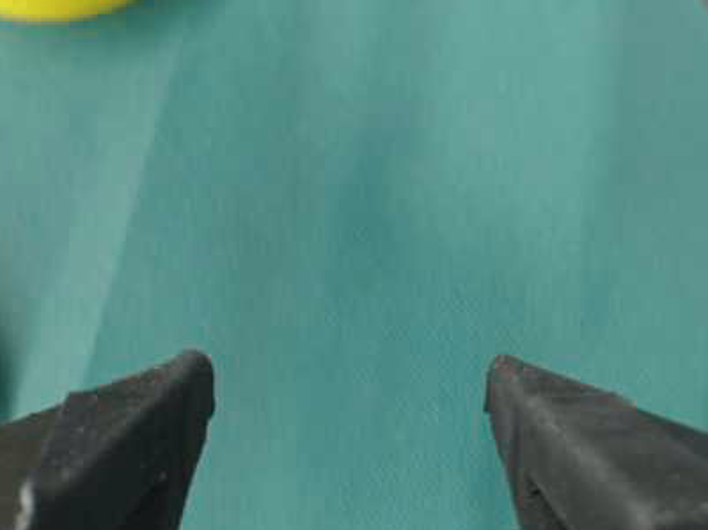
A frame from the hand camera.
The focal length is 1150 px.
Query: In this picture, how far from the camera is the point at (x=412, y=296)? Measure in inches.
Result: It's about 10.0 in away.
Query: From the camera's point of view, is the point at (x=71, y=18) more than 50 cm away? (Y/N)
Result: N
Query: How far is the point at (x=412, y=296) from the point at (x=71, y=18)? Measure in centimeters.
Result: My estimate is 10.7 cm.
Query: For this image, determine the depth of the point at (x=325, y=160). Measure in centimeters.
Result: 26.8 cm from the camera.
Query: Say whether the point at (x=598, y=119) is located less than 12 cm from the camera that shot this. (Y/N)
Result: N
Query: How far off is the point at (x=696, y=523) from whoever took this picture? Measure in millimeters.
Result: 89 mm from the camera.
